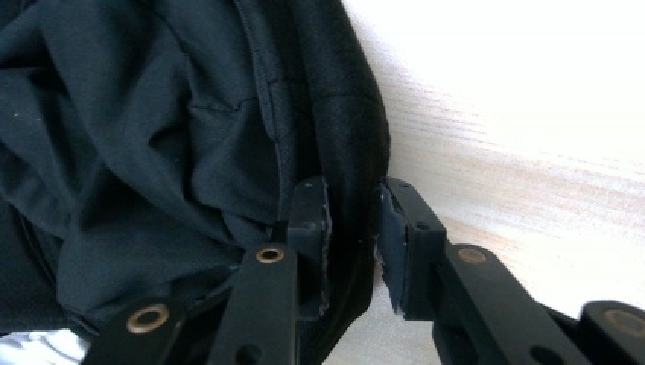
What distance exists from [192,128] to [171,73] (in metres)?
0.019

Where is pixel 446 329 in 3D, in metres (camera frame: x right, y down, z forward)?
(0.026, 0.031, 0.069)

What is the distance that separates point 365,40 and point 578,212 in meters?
0.106

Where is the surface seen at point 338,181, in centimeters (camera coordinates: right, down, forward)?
(0.5, 0.0, 9.7)

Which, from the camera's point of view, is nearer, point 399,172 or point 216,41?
point 216,41

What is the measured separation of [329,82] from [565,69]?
0.089 metres

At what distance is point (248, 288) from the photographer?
2.40 inches

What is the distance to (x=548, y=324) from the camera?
0.052 m

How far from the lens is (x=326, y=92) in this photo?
0.093 meters

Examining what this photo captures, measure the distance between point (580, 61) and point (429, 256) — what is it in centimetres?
9.8

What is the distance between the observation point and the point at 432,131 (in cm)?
13.6

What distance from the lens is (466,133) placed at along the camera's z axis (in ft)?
0.429

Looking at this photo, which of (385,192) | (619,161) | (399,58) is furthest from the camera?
(399,58)

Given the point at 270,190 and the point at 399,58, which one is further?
the point at 399,58

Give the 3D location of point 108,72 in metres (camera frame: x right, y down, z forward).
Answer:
(-0.070, -0.036, 0.108)

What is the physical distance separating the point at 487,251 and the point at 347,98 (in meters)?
0.052

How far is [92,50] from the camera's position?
0.358 feet

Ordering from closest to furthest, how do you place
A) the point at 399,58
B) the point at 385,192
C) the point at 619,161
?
the point at 385,192, the point at 619,161, the point at 399,58

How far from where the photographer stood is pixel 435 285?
7.3 centimetres

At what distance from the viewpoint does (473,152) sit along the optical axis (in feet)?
0.427

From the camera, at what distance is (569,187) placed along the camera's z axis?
0.388 ft

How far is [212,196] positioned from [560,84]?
0.127m

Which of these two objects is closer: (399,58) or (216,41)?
(216,41)
